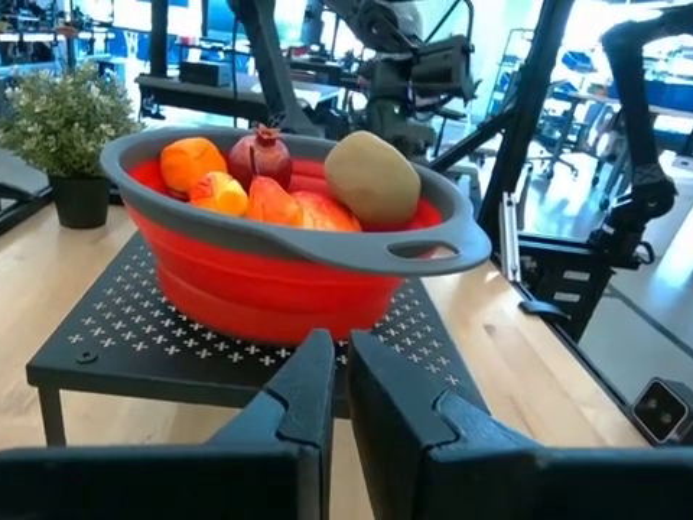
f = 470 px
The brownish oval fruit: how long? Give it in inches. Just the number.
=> 2.7
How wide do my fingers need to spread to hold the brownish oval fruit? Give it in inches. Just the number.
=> 1.8
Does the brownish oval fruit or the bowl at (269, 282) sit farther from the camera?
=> brownish oval fruit
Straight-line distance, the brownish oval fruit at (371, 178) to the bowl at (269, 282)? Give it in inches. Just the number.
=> 4.6
